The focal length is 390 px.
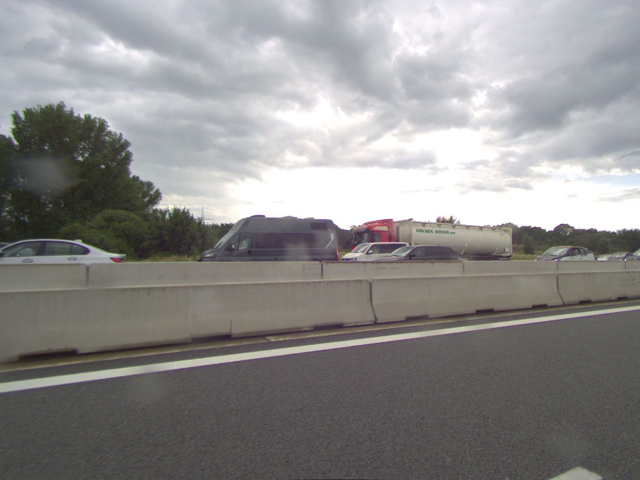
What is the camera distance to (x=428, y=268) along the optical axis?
14.0 meters

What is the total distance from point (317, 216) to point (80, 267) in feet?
38.1

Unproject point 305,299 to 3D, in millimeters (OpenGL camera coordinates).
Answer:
(-253, -1012, -6954)

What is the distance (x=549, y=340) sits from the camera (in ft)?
19.9

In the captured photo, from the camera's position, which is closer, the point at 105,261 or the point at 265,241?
the point at 105,261

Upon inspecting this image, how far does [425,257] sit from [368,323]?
7.18m

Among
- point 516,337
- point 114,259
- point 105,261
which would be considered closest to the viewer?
point 516,337

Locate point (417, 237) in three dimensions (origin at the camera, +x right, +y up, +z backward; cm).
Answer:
(781, 23, -3118)

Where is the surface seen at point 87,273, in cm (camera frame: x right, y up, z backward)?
(-530, -72, -930)

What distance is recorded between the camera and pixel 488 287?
357 inches

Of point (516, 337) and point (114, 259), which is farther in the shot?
point (114, 259)

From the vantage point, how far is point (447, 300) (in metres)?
8.42

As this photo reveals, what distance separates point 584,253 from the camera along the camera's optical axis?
21.6m

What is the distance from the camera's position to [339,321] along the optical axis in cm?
716

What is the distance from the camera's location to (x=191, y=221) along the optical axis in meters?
60.5

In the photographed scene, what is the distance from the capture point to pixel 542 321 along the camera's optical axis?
769cm

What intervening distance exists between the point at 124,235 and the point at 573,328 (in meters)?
75.3

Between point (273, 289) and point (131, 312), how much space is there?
6.98 feet

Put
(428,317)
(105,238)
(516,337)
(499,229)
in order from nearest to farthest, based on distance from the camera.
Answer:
1. (516,337)
2. (428,317)
3. (499,229)
4. (105,238)

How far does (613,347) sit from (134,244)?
245 feet

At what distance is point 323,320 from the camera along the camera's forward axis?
6.98 metres

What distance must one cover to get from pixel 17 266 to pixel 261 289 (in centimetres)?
588

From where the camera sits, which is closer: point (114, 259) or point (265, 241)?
point (114, 259)
